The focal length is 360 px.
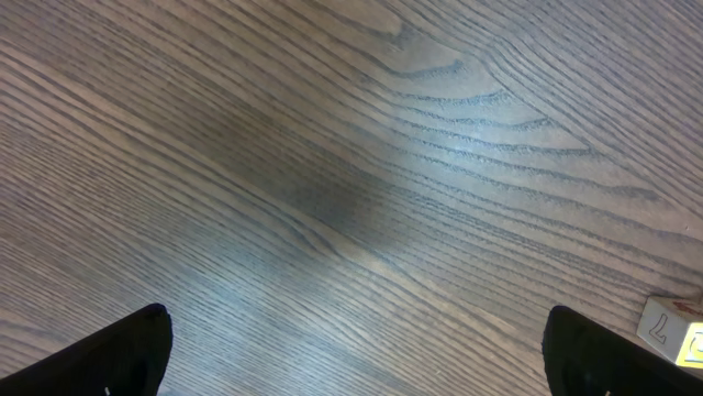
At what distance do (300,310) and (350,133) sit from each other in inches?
4.72

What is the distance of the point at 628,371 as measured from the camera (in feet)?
0.20

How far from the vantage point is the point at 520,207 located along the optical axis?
0.723ft

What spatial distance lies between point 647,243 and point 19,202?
0.40 m

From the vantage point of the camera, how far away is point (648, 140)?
8.32 inches

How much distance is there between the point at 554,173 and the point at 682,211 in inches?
3.46

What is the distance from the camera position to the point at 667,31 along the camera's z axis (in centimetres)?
19.8

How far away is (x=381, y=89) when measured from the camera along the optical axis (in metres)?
0.20

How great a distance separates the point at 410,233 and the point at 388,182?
0.04 meters

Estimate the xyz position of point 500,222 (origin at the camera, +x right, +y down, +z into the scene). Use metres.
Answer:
(0.092, 0.015, 0.222)

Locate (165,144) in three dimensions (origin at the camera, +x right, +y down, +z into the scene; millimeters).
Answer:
(-112, -32, 211)

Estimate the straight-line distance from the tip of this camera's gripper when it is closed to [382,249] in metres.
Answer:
0.13

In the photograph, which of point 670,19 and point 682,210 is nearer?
point 670,19

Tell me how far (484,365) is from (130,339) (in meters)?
0.24

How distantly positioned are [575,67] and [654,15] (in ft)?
0.16

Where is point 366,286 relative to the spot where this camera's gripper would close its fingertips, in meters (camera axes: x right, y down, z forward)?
(0.010, 0.023, 0.137)

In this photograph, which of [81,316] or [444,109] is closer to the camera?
[444,109]

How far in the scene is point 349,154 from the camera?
21.3 centimetres

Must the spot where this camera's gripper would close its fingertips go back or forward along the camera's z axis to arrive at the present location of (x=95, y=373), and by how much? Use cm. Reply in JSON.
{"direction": "back", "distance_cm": 3.1}

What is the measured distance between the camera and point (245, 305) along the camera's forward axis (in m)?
0.23

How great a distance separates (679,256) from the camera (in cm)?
22.8

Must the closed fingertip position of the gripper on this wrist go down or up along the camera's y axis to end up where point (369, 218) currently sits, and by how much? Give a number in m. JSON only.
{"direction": "up", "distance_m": 0.022}

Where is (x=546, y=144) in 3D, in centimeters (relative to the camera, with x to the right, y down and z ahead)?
(11.5, -3.2, 21.2)

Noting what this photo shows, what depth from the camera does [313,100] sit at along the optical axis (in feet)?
0.68

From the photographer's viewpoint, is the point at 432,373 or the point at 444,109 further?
the point at 432,373
